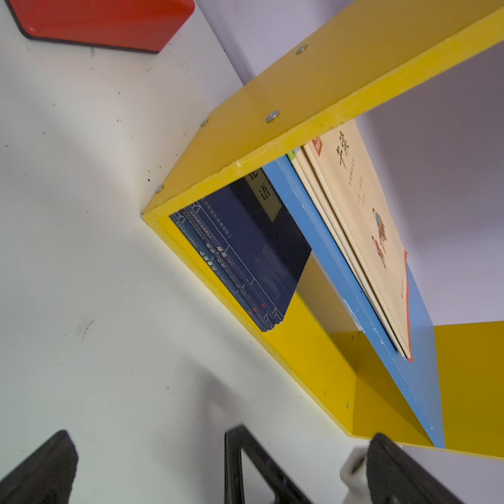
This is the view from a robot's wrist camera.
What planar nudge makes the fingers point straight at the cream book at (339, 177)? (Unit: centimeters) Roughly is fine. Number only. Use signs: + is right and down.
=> [+10, -4]
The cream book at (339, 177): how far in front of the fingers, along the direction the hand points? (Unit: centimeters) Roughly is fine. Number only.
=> 20
